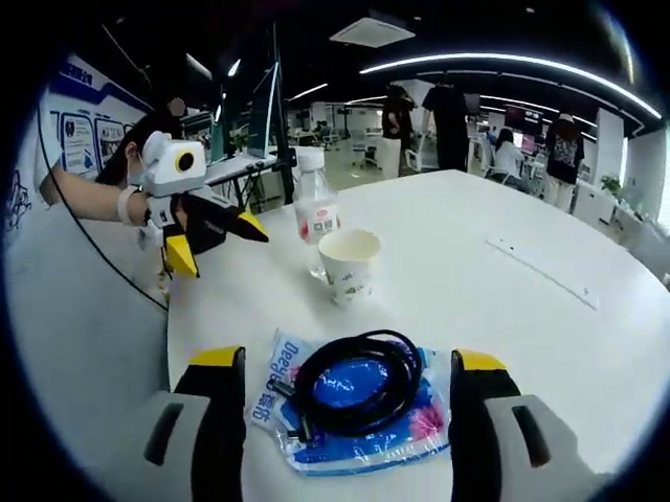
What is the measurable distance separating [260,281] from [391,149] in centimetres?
370.2

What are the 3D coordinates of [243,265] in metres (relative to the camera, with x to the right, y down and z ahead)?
(-0.183, 0.018, 0.370)

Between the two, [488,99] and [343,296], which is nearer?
[343,296]

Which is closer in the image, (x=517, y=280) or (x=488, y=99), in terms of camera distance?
(x=517, y=280)

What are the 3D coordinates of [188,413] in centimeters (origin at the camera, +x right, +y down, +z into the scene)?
(-5.5, 5.6, 4.7)

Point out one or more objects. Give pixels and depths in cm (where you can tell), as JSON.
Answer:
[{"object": "white paper cup", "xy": [349, 267], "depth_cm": 22.9}, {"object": "blue plastic packet", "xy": [345, 434], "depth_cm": 11.8}, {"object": "coiled black cable", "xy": [356, 382]}]

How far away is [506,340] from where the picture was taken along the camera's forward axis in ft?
0.660

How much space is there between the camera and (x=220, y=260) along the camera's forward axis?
0.388 m

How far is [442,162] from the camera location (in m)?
2.251

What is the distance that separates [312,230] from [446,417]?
0.256 metres

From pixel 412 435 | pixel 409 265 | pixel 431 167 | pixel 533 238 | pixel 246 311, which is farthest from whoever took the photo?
pixel 431 167

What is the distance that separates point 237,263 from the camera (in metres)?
0.379

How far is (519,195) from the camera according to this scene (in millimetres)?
667

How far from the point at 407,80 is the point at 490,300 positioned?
18.396 ft

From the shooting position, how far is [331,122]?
487.9cm

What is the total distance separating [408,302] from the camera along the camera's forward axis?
0.276 meters

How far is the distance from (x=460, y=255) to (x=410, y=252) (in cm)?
9.1

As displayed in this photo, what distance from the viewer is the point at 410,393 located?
0.136m
